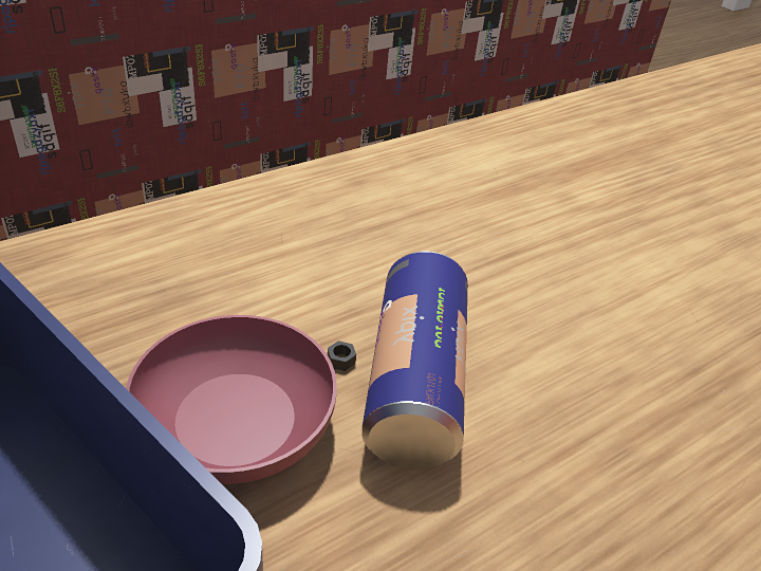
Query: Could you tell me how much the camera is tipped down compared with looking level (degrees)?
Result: 40°
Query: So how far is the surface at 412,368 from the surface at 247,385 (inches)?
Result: 4.2 inches
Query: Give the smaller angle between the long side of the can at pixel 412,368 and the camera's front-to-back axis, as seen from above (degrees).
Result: 2°
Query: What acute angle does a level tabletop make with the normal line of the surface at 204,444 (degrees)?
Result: 90°
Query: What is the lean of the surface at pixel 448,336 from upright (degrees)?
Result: 58°
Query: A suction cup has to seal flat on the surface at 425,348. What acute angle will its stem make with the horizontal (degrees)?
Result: 88°
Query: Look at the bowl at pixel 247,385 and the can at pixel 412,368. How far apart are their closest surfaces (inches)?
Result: 0.6 inches
